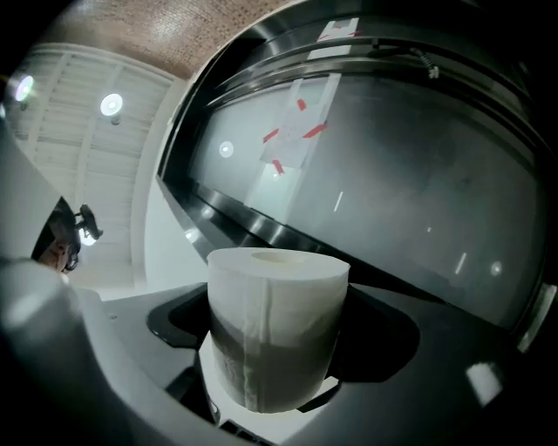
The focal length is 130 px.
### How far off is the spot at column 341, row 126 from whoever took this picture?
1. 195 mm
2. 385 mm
2

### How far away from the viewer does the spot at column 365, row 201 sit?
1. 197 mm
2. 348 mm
2

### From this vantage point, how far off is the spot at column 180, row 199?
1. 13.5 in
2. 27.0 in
2

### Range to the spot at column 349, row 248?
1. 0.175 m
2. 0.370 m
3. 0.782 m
2

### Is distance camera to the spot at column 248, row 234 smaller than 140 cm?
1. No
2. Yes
2

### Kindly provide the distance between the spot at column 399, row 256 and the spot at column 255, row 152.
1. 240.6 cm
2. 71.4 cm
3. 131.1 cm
2

